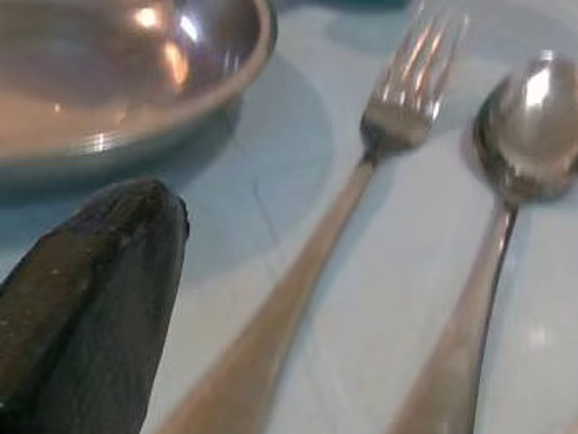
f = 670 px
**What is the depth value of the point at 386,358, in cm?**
15.8 cm

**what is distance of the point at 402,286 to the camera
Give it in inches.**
6.9 in

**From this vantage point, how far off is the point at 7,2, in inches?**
9.8 in

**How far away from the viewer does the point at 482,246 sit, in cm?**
19.2 cm

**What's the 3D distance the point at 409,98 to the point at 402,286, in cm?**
9.5 cm

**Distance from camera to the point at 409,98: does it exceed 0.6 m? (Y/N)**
N

